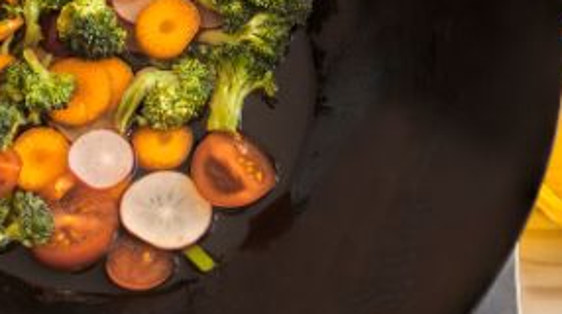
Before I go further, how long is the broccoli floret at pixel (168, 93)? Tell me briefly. 4.3 cm or so.
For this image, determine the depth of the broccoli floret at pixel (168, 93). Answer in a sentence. The depth is 83.2 cm.
